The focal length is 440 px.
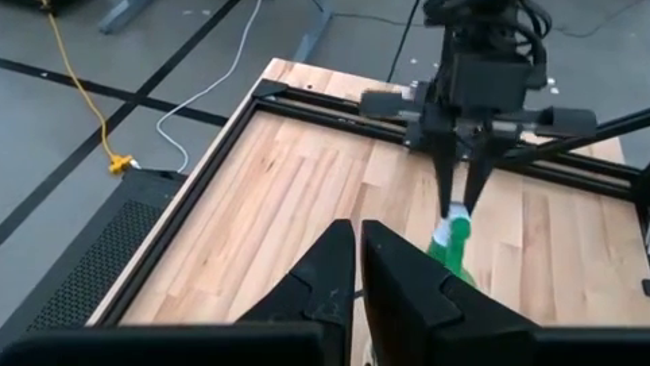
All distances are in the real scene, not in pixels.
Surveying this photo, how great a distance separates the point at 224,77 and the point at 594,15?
264.8cm

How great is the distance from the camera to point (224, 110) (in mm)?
2177

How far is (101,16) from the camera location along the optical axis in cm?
269.2

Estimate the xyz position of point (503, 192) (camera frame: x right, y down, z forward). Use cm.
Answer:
(31.9, 1.6, 78.2)

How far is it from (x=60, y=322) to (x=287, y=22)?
239.0 centimetres

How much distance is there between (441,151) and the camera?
36.0 cm

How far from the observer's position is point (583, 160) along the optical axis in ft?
2.687

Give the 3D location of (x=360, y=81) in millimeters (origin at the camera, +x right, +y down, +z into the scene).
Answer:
(80, -227, 973)

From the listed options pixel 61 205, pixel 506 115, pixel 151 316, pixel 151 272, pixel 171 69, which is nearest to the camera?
pixel 506 115

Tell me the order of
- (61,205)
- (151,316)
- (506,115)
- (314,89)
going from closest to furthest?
(506,115) → (151,316) → (314,89) → (61,205)

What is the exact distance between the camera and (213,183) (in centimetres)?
75.8

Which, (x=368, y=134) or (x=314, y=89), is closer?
(x=368, y=134)

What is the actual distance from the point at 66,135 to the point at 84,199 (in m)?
0.432

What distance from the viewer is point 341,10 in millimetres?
2907

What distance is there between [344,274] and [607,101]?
285.1 centimetres

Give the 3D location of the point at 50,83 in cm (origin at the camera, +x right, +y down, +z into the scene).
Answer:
(-144.9, -52.8, 225.0)

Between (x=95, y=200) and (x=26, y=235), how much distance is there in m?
0.268

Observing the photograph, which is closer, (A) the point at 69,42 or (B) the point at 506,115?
(B) the point at 506,115

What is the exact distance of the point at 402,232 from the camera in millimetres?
713

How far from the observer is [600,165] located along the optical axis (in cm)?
81.3

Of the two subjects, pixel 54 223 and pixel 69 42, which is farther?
pixel 69 42

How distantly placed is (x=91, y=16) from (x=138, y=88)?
0.857 meters

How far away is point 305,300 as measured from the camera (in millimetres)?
67
